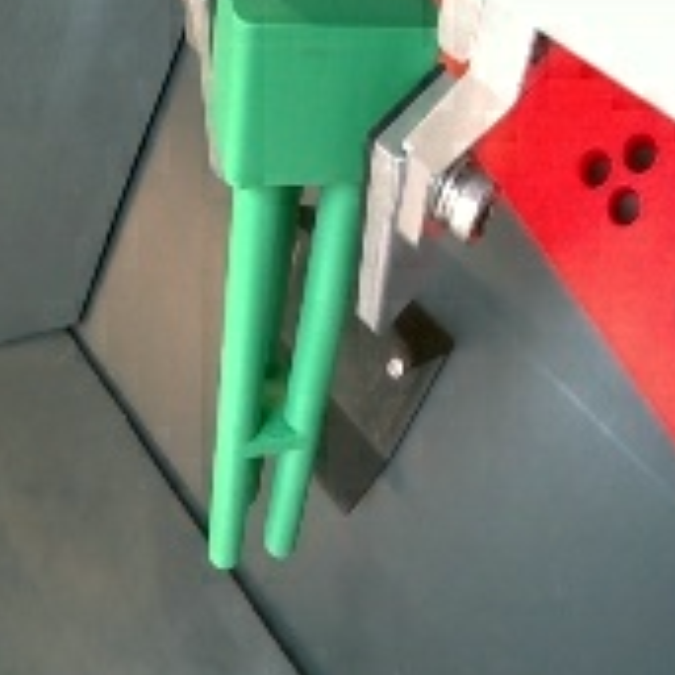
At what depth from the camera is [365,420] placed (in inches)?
16.96

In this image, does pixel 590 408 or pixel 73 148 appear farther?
pixel 73 148

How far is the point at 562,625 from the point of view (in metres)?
0.386

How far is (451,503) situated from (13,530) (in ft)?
1.183

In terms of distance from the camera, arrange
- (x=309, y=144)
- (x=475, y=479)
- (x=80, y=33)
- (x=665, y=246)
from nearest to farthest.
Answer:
(x=309, y=144) < (x=665, y=246) < (x=475, y=479) < (x=80, y=33)

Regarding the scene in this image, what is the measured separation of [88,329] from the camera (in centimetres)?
56.6

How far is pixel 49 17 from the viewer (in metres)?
0.463

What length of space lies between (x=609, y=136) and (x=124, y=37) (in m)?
0.362

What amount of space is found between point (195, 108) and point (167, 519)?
0.256 meters

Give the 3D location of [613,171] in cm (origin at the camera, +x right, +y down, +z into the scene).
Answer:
(13.4, -6.1, 31.2)

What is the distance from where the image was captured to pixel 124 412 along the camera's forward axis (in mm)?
558

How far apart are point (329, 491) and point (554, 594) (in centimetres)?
14.6

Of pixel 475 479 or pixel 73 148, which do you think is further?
pixel 73 148

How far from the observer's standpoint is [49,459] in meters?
0.523

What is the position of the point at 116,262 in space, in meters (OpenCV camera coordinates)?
(-0.201, -0.051, 0.543)

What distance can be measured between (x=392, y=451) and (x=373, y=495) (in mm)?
32

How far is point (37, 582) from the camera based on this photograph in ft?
1.585

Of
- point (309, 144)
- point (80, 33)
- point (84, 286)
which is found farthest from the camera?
point (84, 286)

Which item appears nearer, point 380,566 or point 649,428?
point 649,428

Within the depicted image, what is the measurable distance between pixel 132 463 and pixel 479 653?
0.995 ft

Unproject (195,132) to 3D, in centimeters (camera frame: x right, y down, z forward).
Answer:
(-11.6, -12.6, 49.5)

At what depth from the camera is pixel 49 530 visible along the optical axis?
1.638 feet

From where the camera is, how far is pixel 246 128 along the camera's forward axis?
11.3 centimetres
